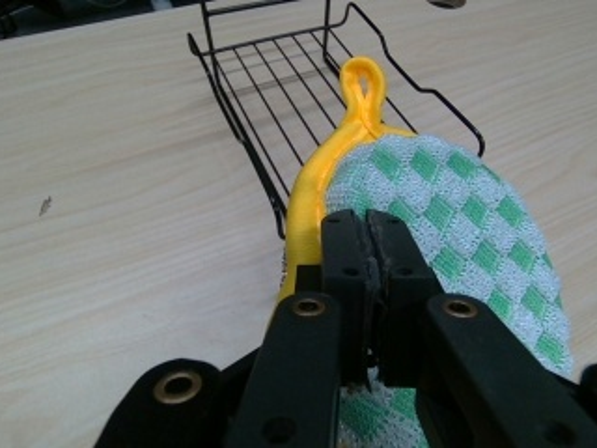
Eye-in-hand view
<question>What's the camera depth reading for the pot holder seen at <452, 224>? I need it in inches. A rough figure will do. Leave out the unit.</question>
<answer>6</answer>
<question>what depth is the rack seen at <303, 84> at
I need it in inches. A rough figure will do. Leave out the unit.</question>
<answer>14</answer>
<question>need distance the pot holder seen at <452, 224> to point <286, 86>
I need it in inches. A rough figure will do. Leave out the unit.</question>
<answer>10</answer>
<question>Estimate how far from the lens point <390, 94> is. I need it in inches. A rough figure will do. Leave out the unit.</question>
<answer>14</answer>
<question>Tell me the distance from the camera to point <458, 310>. I need it in inches. A rough figure will do. Leave out the unit.</question>
<answer>3</answer>
